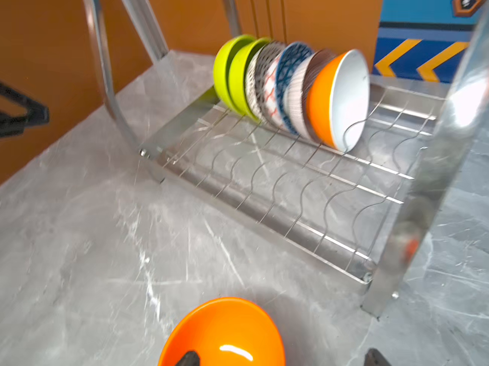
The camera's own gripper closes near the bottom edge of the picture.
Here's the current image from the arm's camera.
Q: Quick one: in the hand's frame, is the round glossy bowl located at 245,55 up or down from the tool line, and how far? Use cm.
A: Go 12.1 cm up.
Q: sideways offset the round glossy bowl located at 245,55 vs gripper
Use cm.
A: About 5.5 cm left.
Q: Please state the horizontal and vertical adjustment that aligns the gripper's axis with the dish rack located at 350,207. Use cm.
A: Shift 9.4 cm right and 5.7 cm down.
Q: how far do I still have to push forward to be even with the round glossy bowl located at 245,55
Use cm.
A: 35.9 cm from the fingertips.
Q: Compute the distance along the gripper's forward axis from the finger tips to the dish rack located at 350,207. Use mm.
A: Something like 261 mm.
